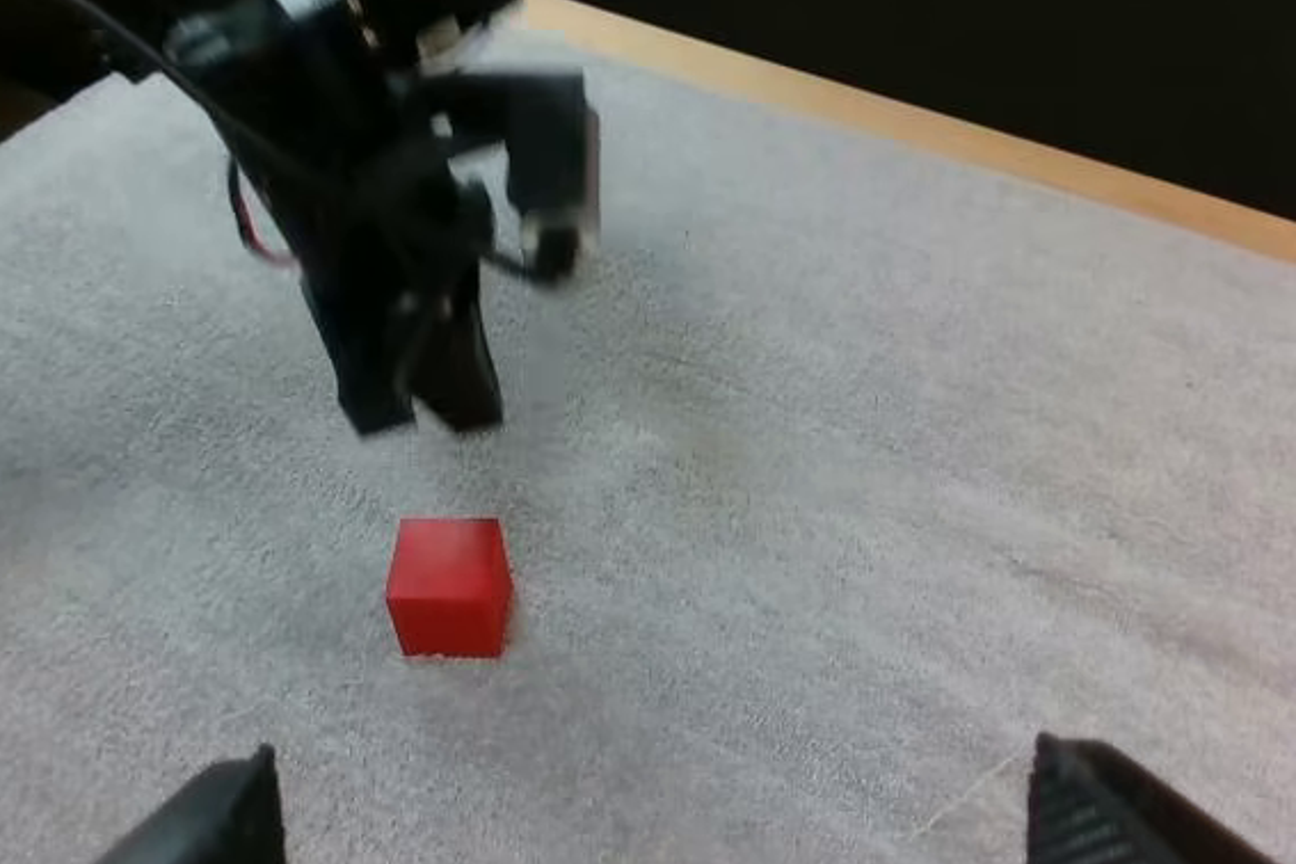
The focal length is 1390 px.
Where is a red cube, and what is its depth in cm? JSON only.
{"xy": [451, 590], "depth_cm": 51.4}
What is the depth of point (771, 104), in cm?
76.6
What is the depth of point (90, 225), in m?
0.751
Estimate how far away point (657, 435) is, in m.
0.608
